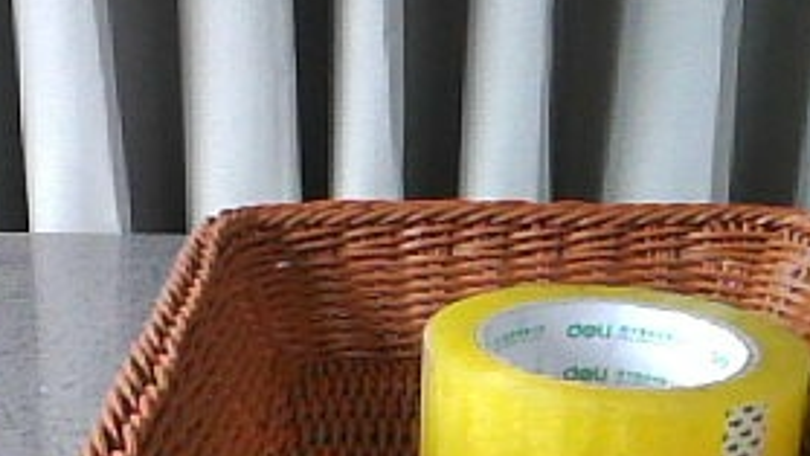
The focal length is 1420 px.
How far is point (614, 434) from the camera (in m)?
0.37
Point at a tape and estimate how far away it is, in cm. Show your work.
Pixel: (608, 428)
Endpoints: (420, 412), (796, 446)
Size in pixels = √((796 − 420)² + (446 − 412)²) = 378 px
True size ≈ 10.5 cm
Distance from the camera = focal length × true size ÷ size in pixels = 1420 × 10.5 ÷ 378 = 39.4 cm
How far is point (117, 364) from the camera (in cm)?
58.0
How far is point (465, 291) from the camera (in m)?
0.55
